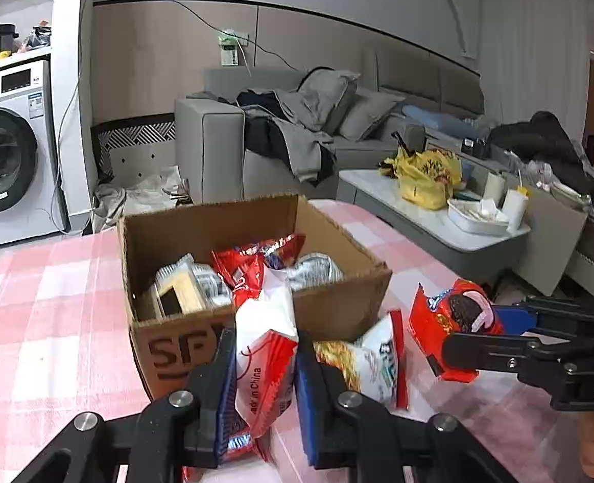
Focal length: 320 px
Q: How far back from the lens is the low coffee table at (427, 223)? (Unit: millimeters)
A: 1131 millimeters.
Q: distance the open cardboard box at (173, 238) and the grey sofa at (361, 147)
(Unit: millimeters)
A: 2215 millimeters.
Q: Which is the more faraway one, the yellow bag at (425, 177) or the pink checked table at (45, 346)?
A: The yellow bag.
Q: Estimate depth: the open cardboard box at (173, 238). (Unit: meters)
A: 0.409 meters.
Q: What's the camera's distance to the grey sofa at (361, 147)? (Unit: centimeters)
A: 238.3 centimeters.
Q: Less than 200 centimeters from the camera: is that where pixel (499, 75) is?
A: No.
